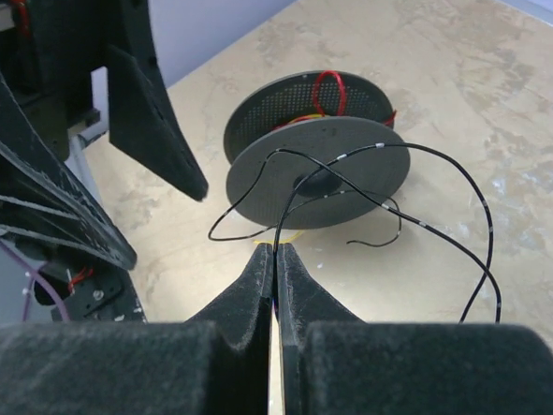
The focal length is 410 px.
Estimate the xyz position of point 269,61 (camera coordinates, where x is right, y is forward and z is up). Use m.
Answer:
(-0.012, 0.720, 0.259)

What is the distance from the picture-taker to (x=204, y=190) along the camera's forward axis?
0.247m

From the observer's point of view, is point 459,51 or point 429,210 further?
point 459,51

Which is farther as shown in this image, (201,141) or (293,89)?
(201,141)

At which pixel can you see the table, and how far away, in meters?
[531, 98], 0.523 meters

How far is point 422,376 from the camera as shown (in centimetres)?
3.1

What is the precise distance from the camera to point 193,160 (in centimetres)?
24.1

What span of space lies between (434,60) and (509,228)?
0.943 feet

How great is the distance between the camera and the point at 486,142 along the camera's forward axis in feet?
1.683

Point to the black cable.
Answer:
[448,163]

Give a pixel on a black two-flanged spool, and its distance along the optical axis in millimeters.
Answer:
(351, 143), 388 millimeters

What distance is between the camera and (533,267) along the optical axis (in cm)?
42.6

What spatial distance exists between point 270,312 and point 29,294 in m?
0.669

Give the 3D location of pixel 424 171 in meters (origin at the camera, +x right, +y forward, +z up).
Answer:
(0.190, 0.520, 0.046)

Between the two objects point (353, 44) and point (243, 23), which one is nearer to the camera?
point (353, 44)

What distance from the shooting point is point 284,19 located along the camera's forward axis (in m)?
0.766

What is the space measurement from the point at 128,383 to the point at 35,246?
56.5 centimetres

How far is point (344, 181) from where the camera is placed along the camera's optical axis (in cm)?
43.8

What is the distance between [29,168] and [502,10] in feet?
2.258

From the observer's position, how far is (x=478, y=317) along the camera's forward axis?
0.420 m
